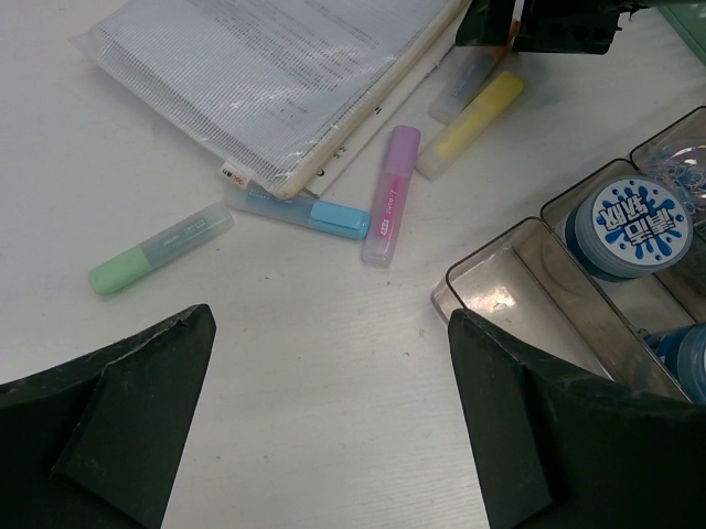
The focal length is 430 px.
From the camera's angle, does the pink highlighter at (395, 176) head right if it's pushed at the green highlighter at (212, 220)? no
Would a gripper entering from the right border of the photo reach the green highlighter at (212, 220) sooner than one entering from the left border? no
